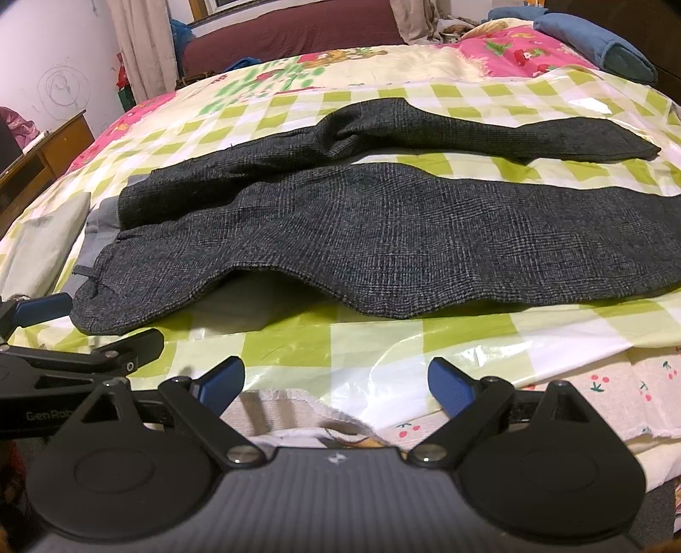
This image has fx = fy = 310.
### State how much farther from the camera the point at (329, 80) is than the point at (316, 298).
Close to 42.8 centimeters.

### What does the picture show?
Dark grey trousers lie on a bed covered with a green and white checked sheet, with black and blue robot grippers in the foreground.

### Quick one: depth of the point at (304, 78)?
I'd estimate 67.7 centimeters.

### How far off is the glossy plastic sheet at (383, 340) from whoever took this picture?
Somewhere near 18.3 centimeters.

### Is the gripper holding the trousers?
No, it isn't.

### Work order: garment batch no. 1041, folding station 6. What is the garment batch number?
The garment batch number is 1041.

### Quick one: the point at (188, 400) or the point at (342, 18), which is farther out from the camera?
The point at (342, 18), it's more distant.

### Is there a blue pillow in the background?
Yes, at the top right.

